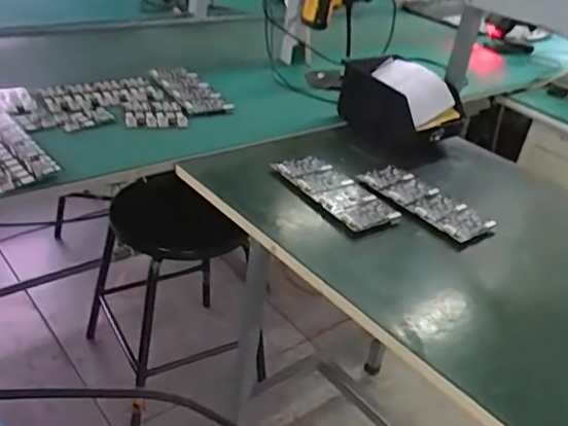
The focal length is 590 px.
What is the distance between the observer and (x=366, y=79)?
1089mm

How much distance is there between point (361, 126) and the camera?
3.750 ft

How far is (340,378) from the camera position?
4.560 feet

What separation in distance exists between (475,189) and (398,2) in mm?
1152

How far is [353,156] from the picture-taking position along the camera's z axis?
104.1 cm

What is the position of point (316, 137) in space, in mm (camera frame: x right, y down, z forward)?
(63, -148, 1146)

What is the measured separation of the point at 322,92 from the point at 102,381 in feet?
3.10

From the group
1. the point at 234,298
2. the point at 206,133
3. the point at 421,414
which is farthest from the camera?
the point at 234,298

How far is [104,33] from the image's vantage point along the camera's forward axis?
1.43 metres

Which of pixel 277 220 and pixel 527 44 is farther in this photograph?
pixel 527 44

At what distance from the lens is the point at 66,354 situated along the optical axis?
5.083ft

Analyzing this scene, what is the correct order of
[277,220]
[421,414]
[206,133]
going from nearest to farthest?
[277,220]
[206,133]
[421,414]

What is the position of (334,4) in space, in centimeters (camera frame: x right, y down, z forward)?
(10.4, -42.7, 119.9)

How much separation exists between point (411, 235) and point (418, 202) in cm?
8.4

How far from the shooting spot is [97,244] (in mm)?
1998

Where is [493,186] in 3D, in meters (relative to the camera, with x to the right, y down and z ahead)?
(0.393, -0.049, 1.101)

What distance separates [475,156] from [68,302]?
1.23 meters

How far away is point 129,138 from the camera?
3.300ft

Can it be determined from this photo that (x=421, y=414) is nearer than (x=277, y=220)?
No

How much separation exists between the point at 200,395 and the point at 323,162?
2.309 ft

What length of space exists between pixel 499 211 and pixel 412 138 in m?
0.21

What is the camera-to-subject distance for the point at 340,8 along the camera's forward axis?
1.21 meters

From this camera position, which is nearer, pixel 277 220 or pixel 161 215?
pixel 277 220
